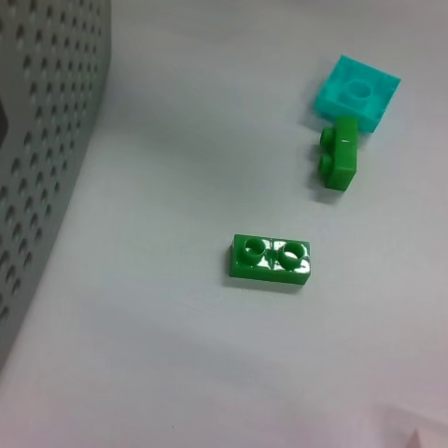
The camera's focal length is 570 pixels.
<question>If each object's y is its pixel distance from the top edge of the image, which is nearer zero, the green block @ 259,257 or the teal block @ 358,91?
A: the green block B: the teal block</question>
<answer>B</answer>
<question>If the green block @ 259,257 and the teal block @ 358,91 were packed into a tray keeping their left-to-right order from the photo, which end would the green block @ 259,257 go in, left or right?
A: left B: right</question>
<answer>A</answer>
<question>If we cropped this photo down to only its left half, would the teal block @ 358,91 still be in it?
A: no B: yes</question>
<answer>A</answer>
